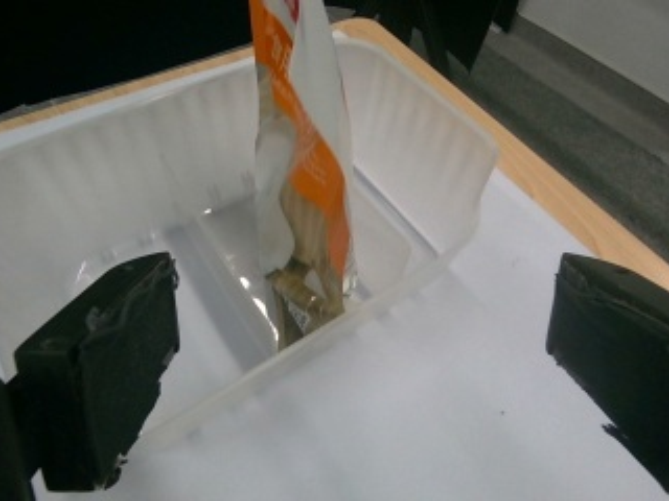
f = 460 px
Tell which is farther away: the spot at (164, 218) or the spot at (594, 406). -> spot at (164, 218)
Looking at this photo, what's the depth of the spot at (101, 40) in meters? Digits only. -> 1.096
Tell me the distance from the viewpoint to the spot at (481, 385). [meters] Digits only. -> 0.254
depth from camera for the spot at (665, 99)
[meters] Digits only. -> 1.349
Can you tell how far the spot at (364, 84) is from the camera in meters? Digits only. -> 0.294
